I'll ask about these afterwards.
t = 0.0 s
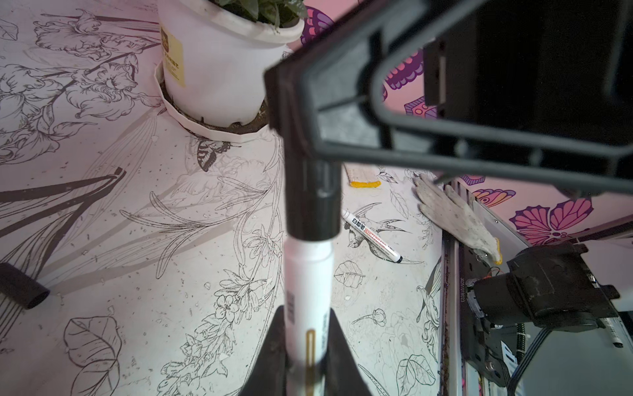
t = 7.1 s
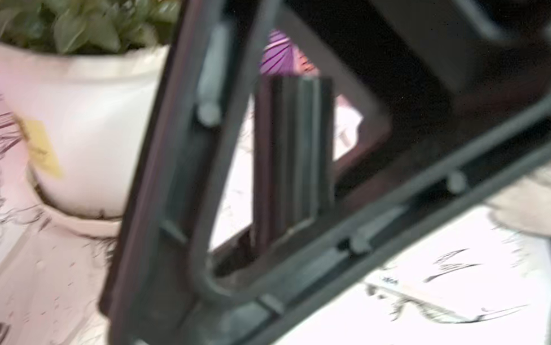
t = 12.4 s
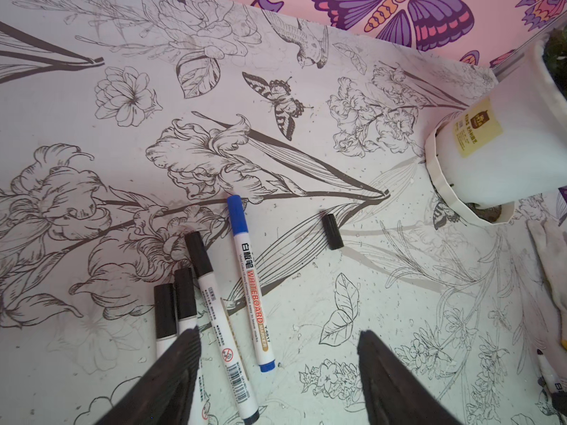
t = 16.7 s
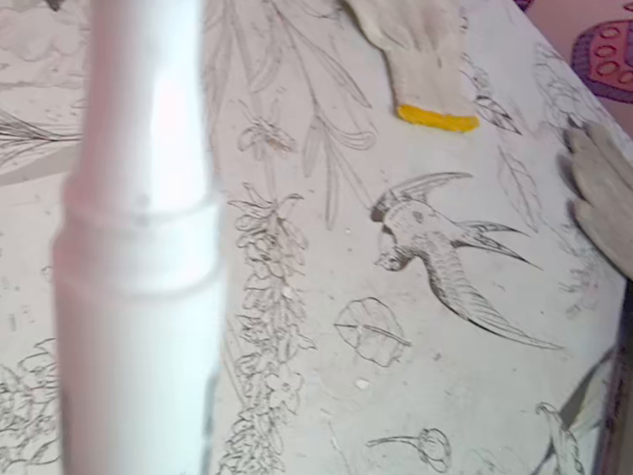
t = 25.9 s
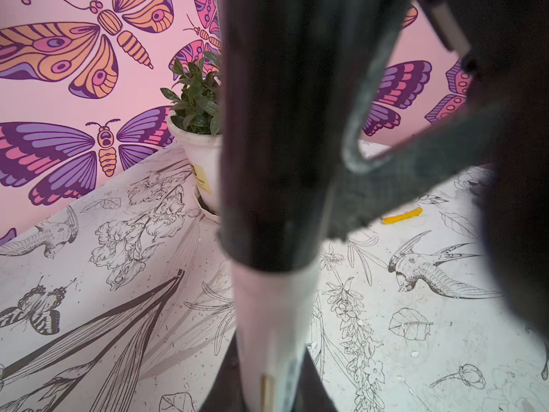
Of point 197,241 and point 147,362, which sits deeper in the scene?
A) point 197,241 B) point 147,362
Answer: A
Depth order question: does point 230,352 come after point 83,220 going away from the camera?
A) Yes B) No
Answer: B
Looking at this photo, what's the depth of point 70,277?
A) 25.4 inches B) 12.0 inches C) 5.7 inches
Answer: B
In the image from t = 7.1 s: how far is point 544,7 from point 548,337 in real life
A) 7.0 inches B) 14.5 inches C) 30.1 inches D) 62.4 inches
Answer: B
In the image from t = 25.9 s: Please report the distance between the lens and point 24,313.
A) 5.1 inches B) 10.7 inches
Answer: B
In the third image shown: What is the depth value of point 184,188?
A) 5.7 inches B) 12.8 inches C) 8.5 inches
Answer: C
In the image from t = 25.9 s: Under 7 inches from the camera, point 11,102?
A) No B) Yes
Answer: A
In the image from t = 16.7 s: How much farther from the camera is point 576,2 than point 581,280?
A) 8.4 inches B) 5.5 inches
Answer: B
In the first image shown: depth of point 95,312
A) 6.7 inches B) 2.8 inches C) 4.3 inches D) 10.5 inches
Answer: A
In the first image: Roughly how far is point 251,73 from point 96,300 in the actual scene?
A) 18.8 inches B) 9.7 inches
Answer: B
